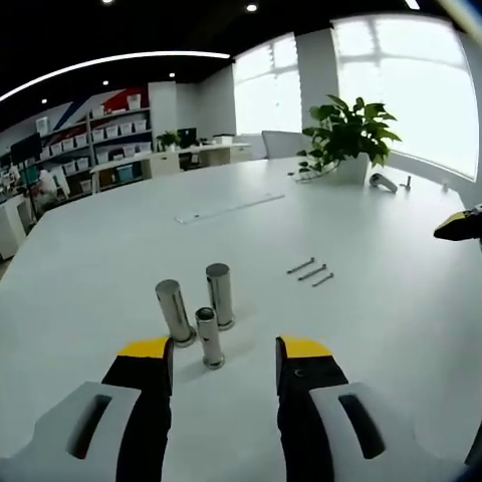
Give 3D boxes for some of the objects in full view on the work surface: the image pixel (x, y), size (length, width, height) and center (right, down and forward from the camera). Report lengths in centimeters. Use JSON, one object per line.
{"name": "metal cylinder", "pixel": [206, 318], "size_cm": [1.4, 1.3, 6.2], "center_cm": [-2.1, 7.7, 14.4]}

